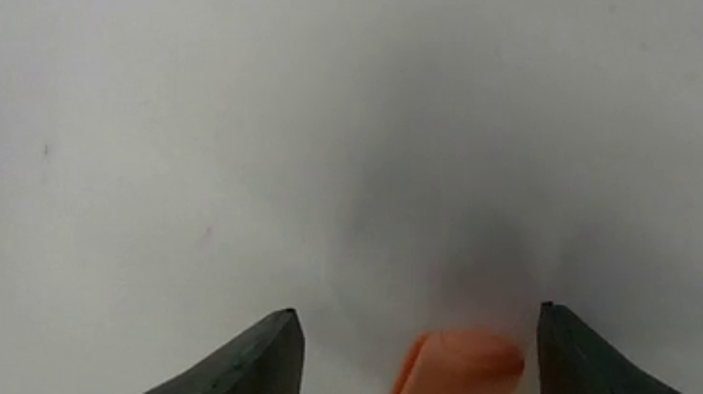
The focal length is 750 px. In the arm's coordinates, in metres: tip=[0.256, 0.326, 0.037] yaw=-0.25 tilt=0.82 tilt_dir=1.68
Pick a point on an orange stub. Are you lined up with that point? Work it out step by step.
Orange stub: at (455, 383)
Spot straight below the gripper: (435, 315)
Error right in the picture ≈ 0.009 m
Error up in the picture ≈ -0.009 m
Picture right, in the arm's axes = (cos(yaw), sin(yaw)) = (cos(-0.25), sin(-0.25)) = (0.969, -0.247)
Picture up, in the arm's axes = (-sin(yaw), cos(yaw)) = (0.247, 0.969)
Move = error right × picture right + error up × picture up = 0.009 × (0.969, -0.247) + (-0.009) × (0.247, 0.969) = (0.006, -0.011) m
Target = tip + move = (0.256, 0.326) + (0.006, -0.011) = (0.262, 0.315) m
Length of the move = √(0.006² + (-0.011)²) = 0.013 m
Lined up (within 0.02 m)? 0.013 < 0.02, so yes
